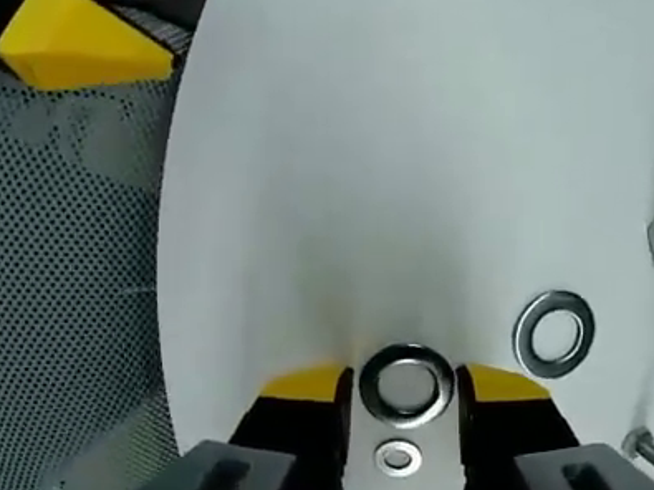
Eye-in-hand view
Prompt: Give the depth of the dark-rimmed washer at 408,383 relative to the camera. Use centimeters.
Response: 12.5 centimeters.

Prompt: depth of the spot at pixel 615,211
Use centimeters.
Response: 10.7 centimeters.

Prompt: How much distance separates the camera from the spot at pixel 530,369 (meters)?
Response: 0.114 meters.

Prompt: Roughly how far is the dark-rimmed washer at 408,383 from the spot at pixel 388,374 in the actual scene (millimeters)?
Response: 8 millimeters.

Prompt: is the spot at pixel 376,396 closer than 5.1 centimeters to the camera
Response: No.

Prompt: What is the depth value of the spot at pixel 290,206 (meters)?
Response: 0.136 meters.

